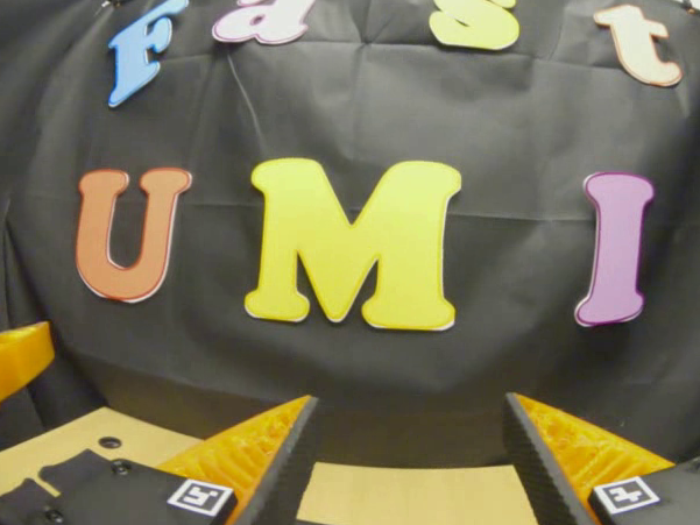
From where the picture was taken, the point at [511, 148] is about 61 cm away.
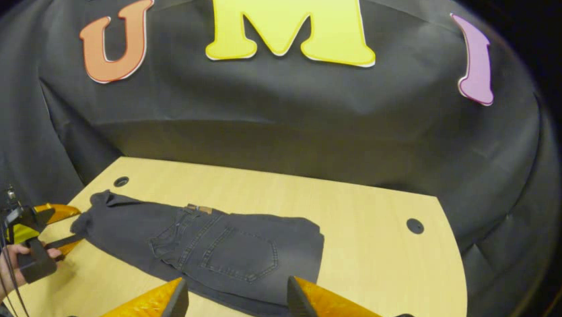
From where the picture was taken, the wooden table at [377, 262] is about 37 cm away.
